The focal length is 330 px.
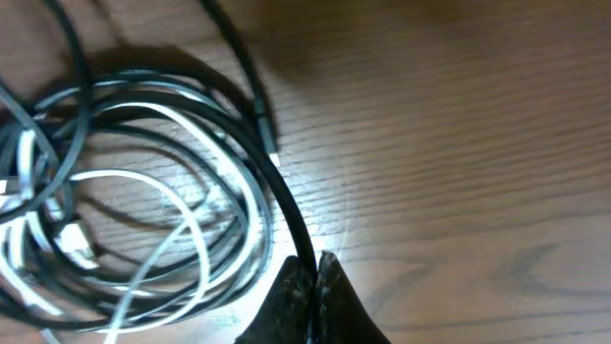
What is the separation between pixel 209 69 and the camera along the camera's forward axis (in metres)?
0.144

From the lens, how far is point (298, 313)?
63 millimetres

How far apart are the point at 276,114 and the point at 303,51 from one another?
0.031 metres

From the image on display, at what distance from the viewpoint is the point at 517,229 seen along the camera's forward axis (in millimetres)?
189

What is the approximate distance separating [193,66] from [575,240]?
23.2cm

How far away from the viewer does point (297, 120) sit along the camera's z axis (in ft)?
0.509

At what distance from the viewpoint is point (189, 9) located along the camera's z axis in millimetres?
135

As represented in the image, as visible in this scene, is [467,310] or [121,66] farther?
[467,310]

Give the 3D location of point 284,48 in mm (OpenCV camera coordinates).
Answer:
(-9, -54, 143)

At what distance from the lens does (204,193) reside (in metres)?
0.163

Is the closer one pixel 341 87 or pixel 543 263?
pixel 341 87

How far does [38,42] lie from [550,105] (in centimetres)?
23.5

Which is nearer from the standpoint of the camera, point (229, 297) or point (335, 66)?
point (335, 66)

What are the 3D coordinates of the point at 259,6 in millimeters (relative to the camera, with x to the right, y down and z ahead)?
(-19, -69, 136)

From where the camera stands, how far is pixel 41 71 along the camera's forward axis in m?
0.138

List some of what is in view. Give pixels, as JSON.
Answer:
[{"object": "white cable", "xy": [133, 177]}, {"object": "black cable", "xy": [277, 194]}]

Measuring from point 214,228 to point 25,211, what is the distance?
85mm

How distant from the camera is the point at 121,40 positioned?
136 mm
